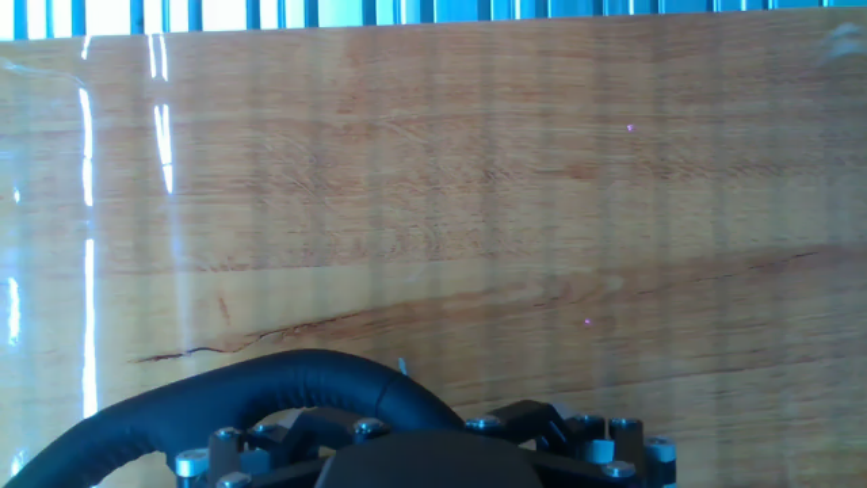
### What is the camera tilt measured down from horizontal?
89 deg

